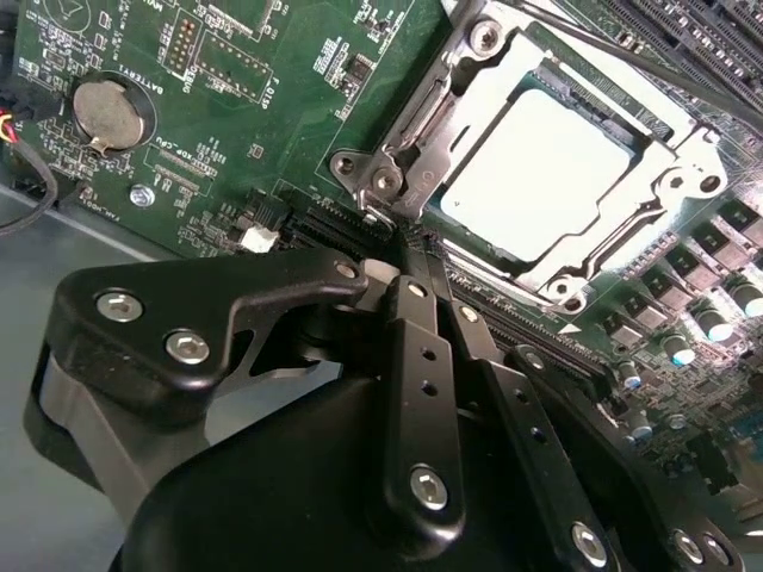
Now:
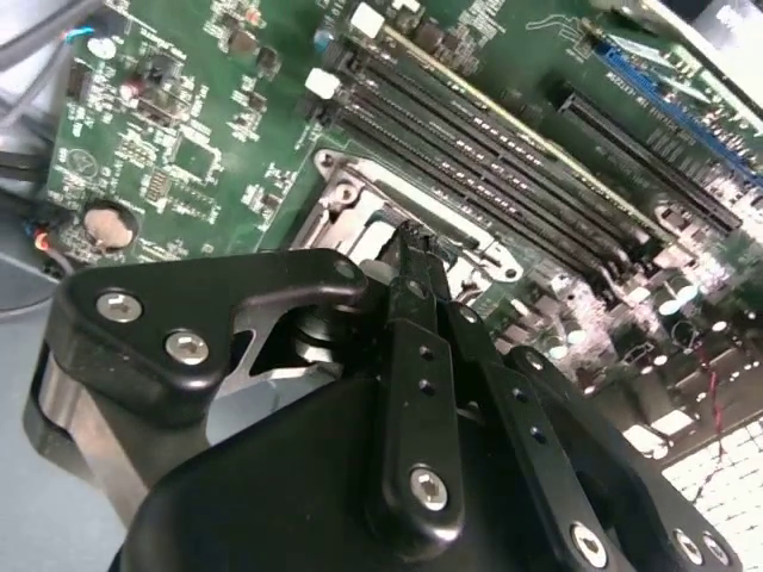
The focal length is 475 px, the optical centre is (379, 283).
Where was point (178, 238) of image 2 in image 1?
[212, 136]
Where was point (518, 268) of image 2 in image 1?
[722, 175]
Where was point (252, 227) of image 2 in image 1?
[325, 112]
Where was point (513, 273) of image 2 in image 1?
[713, 183]
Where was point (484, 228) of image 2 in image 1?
[685, 107]
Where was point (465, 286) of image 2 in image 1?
[641, 204]
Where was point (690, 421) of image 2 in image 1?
out of view
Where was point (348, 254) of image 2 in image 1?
[475, 149]
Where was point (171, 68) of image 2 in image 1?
out of view
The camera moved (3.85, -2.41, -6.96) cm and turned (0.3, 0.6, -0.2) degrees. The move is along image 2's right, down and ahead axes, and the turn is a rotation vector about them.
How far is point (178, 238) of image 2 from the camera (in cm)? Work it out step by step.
Match in image 1: (212, 136)
Lens distortion: small
Corrected for the turn = (212, 136) rotated by (-0.3, -0.6, 0.2) degrees = (207, 138)
Shift in y = 138 - 238 = -100 px
Pixels from centre = 138 - 283 = -145 px
Depth = (focal length * move down - pixels from centre * move ahead) / shift = (475 * (-2.41) - (-145) * (-6.96)) / (-100) = (-1144.75 - 1009.2) / (-100) = -2153.95 / (-100) = 21.5 cm
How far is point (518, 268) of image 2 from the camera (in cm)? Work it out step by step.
Match in image 1: (722, 175)
Lens distortion: small
Corrected for the turn = (722, 175) rotated by (-0.3, -0.6, 0.2) degrees = (714, 180)
Shift in x = 714 - 518 = 196 px
Pixels from centre = 714 - 379 = 335 px
Depth = (focal length * move right - pixels from centre * move ahead) / shift = (475 * 3.85 - 335 * (-6.96)) / 196 = (1828.75 - (-2331.6)) / 196 = 4160.35 / 196 = 21.2 cm
